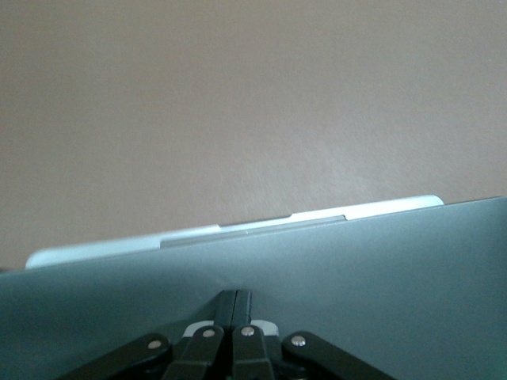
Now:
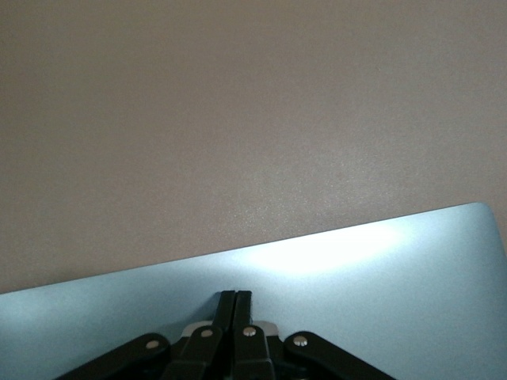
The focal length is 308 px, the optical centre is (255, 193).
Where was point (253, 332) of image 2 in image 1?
on the gripper
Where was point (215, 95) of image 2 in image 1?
[225, 99]
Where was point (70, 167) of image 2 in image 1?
[106, 153]
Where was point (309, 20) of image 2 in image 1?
[305, 39]
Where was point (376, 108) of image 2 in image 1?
[358, 115]
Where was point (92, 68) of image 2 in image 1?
[125, 72]
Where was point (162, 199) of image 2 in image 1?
[179, 182]
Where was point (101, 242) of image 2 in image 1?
[130, 215]
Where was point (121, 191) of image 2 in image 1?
[147, 175]
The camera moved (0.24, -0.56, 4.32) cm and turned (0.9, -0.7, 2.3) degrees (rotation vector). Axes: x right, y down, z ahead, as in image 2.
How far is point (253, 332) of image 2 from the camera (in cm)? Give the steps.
In image 1: it moves with the camera, so can't triangulate
Depth by eye: about 11.7 cm
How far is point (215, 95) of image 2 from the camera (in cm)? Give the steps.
In image 1: (225, 99)
Lens distortion: small
With the camera's turn undone = (225, 99) rotated by (-0.9, 0.7, -2.3) degrees = (225, 106)
Parallax in y = 106 - 95 = 11 px
Pixels from centre = 106 - 193 = -87 px
Depth = (focal length * move down - pixels from centre * move ahead) / parallax = (308 * (-0.56) - (-87) * 4.32) / 11 = (-172.48 - (-375.84)) / 11 = 203.36 / 11 = 18.5 cm
